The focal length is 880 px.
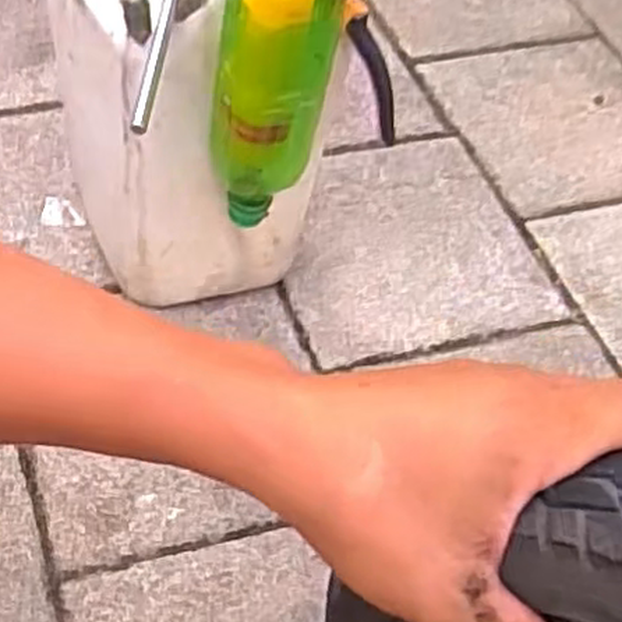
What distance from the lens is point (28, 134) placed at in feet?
2.76

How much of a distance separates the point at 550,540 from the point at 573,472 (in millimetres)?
25

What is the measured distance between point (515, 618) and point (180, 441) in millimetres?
129

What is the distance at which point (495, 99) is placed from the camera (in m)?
0.98

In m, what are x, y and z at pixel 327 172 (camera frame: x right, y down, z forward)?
(0.011, -0.132, 0.872)

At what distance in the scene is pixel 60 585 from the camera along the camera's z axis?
59.1cm

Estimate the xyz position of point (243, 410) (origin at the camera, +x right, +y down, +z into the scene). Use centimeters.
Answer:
(-2.4, 3.5, 30.0)

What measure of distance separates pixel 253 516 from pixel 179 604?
8.6cm

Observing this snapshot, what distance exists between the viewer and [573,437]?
0.986ft

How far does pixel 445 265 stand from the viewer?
82.9 centimetres

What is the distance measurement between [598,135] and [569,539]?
2.474 ft

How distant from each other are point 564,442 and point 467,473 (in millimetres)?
33

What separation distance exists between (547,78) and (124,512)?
0.68 metres

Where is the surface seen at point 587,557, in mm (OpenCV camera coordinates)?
(83, 77, 283)

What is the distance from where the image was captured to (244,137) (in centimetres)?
54.9

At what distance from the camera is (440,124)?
0.95 meters

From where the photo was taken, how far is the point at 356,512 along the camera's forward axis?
0.971ft

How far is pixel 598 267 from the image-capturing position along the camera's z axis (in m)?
0.86
